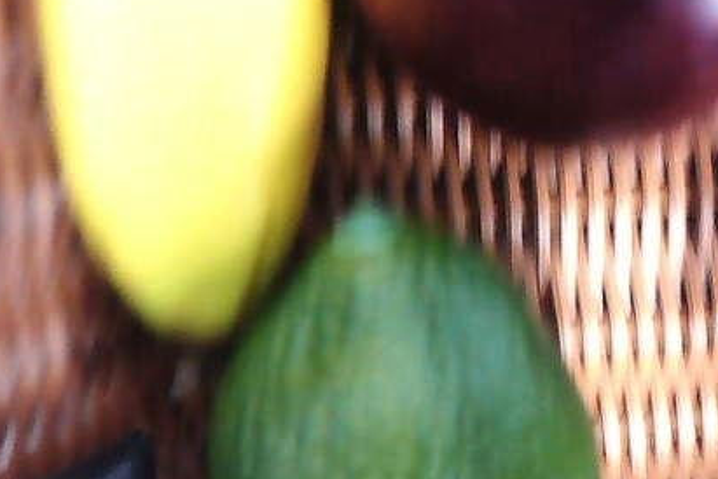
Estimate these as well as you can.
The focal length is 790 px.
Which piece, left or right, would the yellow banana land in if the picture were sliced top to bottom at a point between the yellow banana and the olive-green avocado?
=> Left
If an object sitting exactly at the photo's centre swapped places with the yellow banana, which way would the yellow banana move, left or right?
=> Right
If this photo were rotated 180 degrees, which would then sit nearer the top edge, the yellow banana or the olive-green avocado?
=> The olive-green avocado
If rows were numbered upward starting from the bottom edge, which of the olive-green avocado or the yellow banana would be in a lower-numbered row?
=> The olive-green avocado
